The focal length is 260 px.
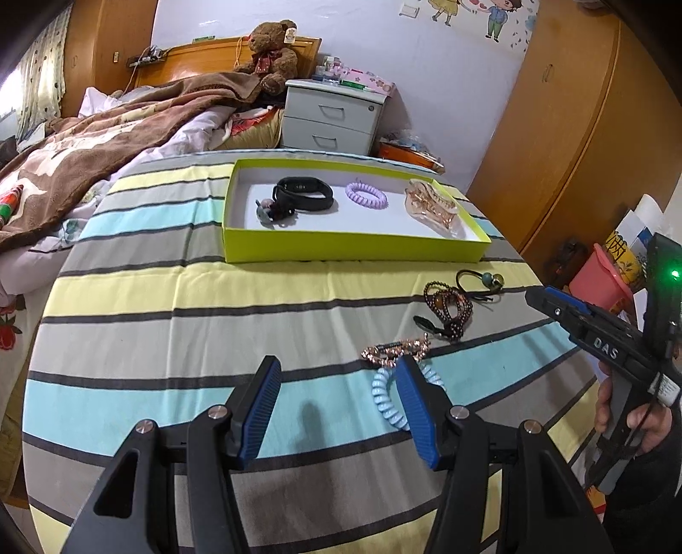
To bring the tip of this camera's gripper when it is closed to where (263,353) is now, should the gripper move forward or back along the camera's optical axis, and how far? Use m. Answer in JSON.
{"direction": "forward", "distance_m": 0.028}

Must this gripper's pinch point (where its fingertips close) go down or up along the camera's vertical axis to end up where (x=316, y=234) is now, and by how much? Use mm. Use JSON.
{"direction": "up", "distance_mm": 80}

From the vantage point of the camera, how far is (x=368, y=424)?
0.14m

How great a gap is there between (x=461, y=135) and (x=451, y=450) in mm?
1581

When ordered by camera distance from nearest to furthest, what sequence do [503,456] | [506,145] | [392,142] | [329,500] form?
[503,456]
[329,500]
[506,145]
[392,142]

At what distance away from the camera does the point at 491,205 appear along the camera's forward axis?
100.1 cm

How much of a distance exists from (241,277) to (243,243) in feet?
0.09

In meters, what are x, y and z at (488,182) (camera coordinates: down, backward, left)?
(-0.556, -1.069, -0.756)

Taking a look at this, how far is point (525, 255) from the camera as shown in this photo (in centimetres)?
71.5

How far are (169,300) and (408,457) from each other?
0.19 m

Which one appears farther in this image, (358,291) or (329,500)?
(358,291)

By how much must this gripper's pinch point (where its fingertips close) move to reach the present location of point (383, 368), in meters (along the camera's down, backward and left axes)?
(0.014, -0.033, -0.030)

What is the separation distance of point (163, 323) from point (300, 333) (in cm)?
9.9

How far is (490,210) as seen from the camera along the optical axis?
1.00m

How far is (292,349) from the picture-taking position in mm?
165

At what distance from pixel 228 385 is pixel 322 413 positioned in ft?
0.19

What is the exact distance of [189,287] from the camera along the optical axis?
176 mm

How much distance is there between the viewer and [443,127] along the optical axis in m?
1.16

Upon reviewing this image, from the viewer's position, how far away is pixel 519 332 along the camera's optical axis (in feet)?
0.73

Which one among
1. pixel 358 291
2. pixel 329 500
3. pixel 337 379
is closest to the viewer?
pixel 329 500

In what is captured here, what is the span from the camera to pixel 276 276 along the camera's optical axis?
0.20m

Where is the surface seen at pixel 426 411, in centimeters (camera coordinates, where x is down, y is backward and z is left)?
(4.0, -7.9, -3.0)

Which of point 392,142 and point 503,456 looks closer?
point 503,456

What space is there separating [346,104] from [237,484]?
1.11 meters

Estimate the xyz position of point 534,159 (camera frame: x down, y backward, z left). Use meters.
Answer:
(-0.485, -0.653, -0.713)

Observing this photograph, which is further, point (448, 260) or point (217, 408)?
point (448, 260)

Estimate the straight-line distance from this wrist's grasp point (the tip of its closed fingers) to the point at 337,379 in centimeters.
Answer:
3.4
